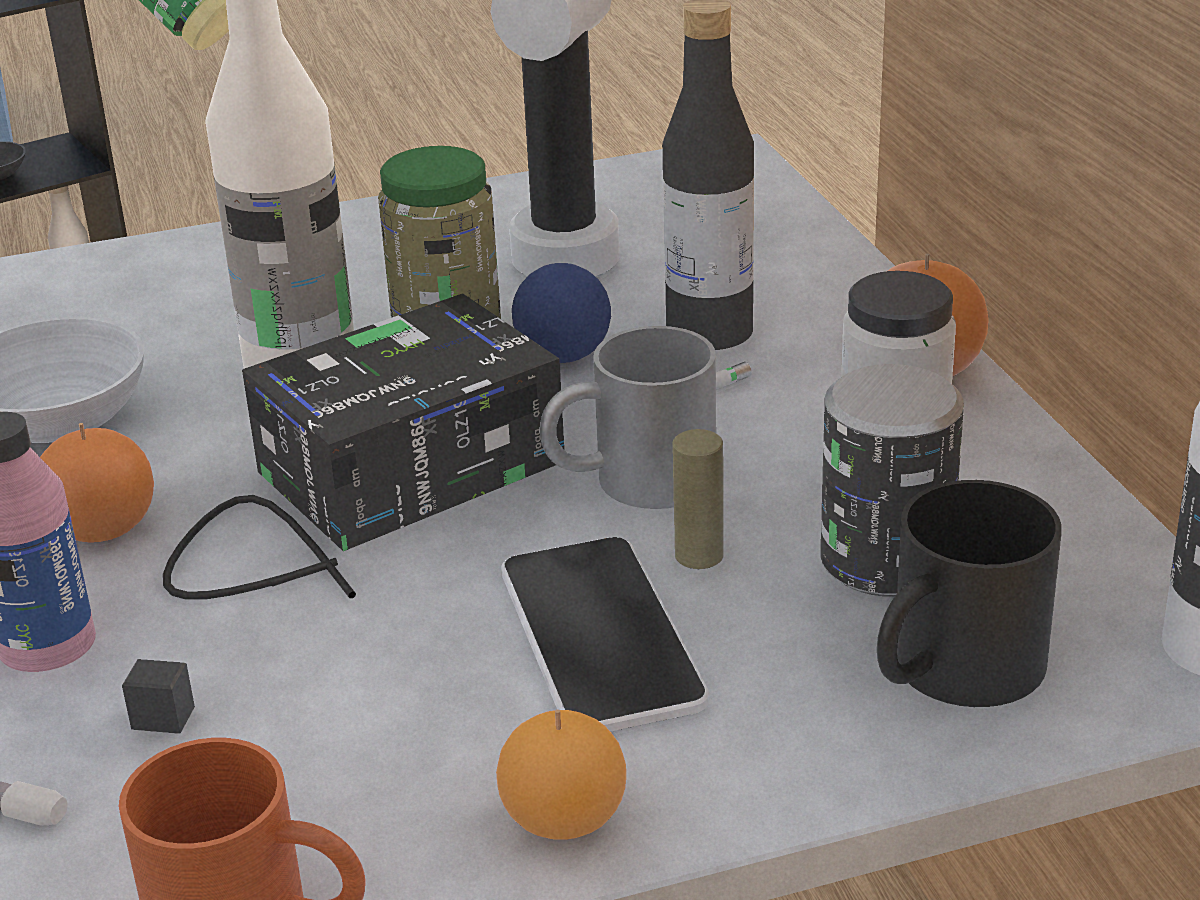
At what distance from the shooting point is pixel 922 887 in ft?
6.333

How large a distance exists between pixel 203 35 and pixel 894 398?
67.4 cm

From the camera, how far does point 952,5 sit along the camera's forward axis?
149.9 centimetres

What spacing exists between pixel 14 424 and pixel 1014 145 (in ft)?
2.603

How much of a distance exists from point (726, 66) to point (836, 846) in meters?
0.534

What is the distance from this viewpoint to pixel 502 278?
141.4cm

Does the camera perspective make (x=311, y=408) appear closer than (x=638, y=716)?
No

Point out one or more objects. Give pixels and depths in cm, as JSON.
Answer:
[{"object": "cylinder", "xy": [698, 498], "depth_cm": 106.8}, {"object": "phone", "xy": [603, 634], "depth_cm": 103.2}]

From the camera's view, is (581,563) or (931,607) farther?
(581,563)

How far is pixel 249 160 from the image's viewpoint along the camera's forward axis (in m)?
1.181

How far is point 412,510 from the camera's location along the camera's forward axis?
113.9 centimetres

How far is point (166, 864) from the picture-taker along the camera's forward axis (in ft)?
2.656

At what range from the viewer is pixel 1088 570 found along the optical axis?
3.540ft

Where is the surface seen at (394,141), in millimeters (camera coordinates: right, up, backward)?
(-386, 579, -3623)

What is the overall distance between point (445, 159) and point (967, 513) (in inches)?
17.57

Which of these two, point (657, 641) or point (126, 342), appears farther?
point (126, 342)

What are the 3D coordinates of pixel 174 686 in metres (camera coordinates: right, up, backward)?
(-0.215, -0.119, -0.975)

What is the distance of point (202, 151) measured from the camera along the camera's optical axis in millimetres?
3617
